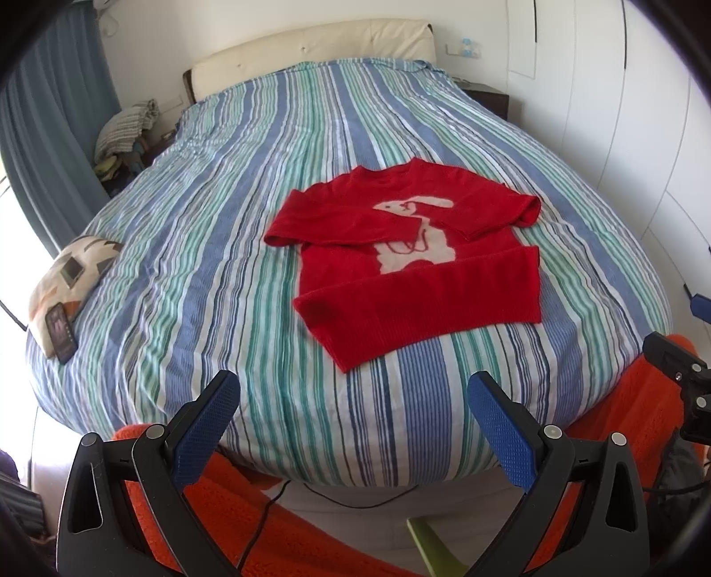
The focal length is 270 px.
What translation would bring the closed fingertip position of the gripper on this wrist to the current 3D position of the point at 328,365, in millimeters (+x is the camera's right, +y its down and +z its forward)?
(-27, 48, 187)

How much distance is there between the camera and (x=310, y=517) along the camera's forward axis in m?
0.560

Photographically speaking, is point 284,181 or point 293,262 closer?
point 293,262

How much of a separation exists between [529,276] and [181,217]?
744 mm

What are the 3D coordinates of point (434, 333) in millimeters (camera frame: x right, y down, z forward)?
(101, 45, 319)

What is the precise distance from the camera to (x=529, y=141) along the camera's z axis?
0.622 m

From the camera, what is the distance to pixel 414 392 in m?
0.289

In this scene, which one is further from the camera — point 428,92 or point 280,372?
point 428,92

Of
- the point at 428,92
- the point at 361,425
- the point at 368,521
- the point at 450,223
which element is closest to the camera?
the point at 361,425

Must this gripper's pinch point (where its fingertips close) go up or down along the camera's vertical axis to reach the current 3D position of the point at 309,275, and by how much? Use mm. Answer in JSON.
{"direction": "up", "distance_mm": 65}

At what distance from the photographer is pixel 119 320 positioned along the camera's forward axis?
395 mm

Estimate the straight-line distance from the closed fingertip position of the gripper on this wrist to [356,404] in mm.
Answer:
182

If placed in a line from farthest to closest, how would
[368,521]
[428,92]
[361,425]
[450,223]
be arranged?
1. [428,92]
2. [368,521]
3. [450,223]
4. [361,425]

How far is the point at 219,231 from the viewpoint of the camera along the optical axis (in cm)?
50.6

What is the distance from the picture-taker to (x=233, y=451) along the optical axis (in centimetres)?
29.0

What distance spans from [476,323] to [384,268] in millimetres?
146

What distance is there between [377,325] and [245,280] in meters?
0.224

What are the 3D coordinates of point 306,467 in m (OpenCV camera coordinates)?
(-0.056, 0.214, 0.291)

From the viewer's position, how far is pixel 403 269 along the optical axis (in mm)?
375

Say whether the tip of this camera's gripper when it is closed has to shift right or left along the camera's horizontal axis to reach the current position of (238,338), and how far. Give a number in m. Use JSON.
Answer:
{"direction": "left", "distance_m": 0.153}

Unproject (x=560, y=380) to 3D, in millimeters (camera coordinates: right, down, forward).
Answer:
(277, 112, 272)

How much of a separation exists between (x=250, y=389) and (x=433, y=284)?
26.4 centimetres

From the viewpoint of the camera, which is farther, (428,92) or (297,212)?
(428,92)

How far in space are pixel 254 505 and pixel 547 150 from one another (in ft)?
3.389

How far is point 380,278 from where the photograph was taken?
0.348 meters

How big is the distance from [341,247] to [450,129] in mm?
628

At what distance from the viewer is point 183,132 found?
132.5 centimetres
